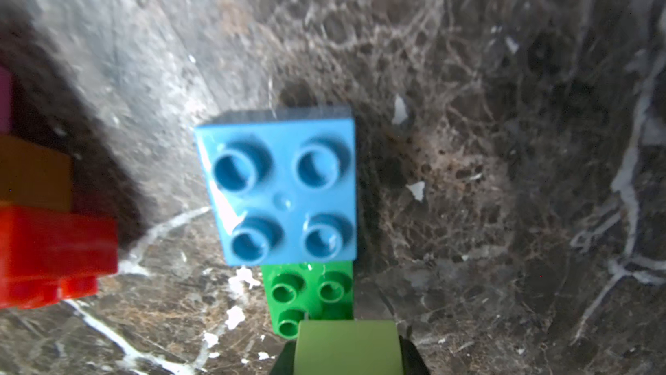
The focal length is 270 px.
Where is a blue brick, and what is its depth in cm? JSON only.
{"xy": [280, 164], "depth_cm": 5.6}
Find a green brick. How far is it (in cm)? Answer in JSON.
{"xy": [348, 369], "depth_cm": 7.7}
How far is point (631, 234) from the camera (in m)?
0.12
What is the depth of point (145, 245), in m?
0.11
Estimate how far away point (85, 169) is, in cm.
9.6
